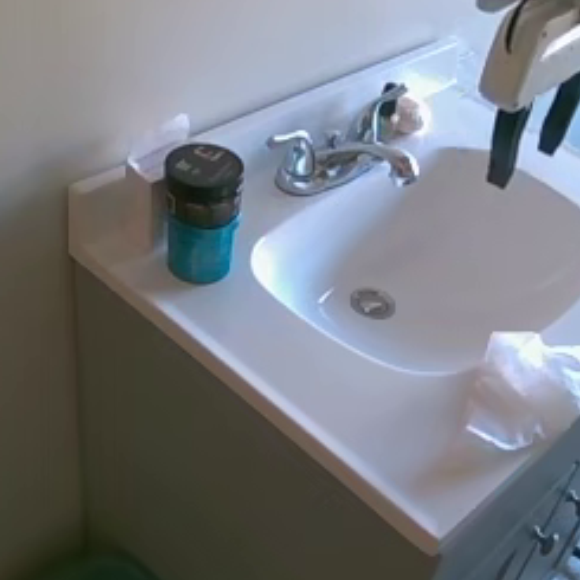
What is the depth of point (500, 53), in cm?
72.1
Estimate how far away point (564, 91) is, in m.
0.85
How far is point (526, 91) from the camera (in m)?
0.74
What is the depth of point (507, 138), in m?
0.80
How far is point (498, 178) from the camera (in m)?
0.84
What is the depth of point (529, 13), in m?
0.70
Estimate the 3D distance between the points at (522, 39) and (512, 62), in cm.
1.9
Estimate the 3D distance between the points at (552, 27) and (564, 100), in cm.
15.3
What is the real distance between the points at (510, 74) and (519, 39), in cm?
2.7
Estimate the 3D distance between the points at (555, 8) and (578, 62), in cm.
8.2
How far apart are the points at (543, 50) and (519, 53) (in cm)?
2.6
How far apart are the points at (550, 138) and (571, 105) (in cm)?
4.1
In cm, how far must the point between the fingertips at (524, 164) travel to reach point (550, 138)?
4.2
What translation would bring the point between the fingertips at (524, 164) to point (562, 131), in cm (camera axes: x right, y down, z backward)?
3.6, -3.1, -0.3
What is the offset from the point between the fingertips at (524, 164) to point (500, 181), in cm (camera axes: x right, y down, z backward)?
-2.9, 2.0, 3.3
